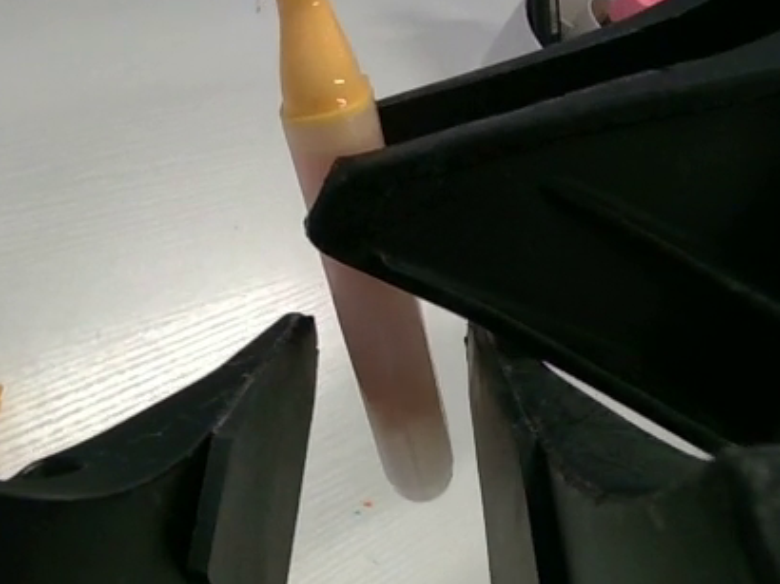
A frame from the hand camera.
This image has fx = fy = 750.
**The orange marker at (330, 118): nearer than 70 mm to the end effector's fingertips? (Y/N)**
Y

